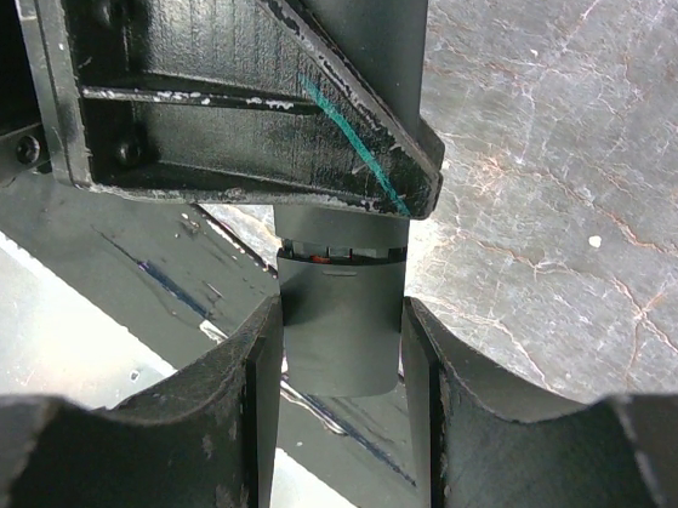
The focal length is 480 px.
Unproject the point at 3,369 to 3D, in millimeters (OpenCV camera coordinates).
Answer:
(-276, 95, 392)

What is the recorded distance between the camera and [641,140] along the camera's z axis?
0.248 meters

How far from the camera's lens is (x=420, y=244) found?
0.291 m

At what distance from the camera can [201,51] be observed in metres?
0.102

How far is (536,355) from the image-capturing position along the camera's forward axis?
30.3 cm

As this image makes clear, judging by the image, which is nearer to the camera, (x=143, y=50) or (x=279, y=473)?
(x=143, y=50)

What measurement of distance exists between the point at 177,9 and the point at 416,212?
0.225 ft

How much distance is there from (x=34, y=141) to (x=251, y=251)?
0.702ft

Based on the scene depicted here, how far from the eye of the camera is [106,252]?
333 mm

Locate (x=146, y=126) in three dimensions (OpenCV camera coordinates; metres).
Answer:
(-0.046, -0.031, 0.114)

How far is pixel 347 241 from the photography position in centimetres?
13.3

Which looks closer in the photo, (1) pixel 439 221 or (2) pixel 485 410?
(2) pixel 485 410

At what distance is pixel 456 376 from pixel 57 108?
96mm

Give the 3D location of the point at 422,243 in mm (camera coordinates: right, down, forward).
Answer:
(52, -7, 291)

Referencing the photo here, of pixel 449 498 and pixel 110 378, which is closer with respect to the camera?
pixel 449 498

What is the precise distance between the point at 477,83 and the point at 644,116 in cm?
8.9

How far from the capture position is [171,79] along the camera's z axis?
10.5 centimetres

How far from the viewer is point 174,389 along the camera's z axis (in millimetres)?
81

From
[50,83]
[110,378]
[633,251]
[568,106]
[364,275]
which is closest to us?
[50,83]

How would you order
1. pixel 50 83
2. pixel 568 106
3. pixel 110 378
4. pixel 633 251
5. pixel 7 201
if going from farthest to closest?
pixel 110 378, pixel 7 201, pixel 633 251, pixel 568 106, pixel 50 83

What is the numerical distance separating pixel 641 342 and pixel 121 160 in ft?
1.003

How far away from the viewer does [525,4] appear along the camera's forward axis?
236 mm

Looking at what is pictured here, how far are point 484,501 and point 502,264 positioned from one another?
0.783 feet
